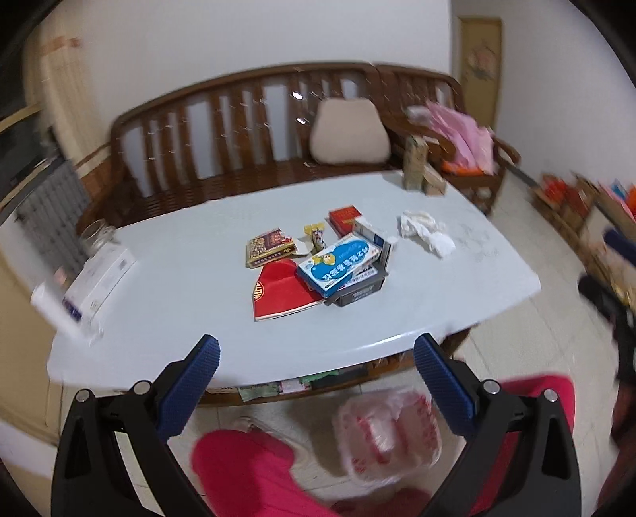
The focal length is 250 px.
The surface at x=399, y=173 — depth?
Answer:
0.637 m.
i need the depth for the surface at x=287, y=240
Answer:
0.403 m.
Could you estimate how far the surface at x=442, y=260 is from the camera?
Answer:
0.399 m.
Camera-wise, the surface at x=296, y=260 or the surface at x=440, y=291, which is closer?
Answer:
The surface at x=440, y=291.
